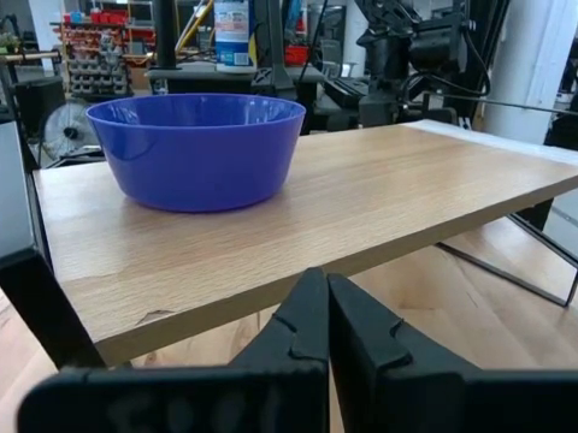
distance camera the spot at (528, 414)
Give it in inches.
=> 1.4 inches
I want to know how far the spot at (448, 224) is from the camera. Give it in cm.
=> 19.6 centimetres
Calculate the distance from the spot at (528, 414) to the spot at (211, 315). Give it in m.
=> 0.107 metres
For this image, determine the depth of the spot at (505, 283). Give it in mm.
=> 394 millimetres
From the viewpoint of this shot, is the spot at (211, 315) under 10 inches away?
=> yep
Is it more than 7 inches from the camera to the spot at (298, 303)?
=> nope
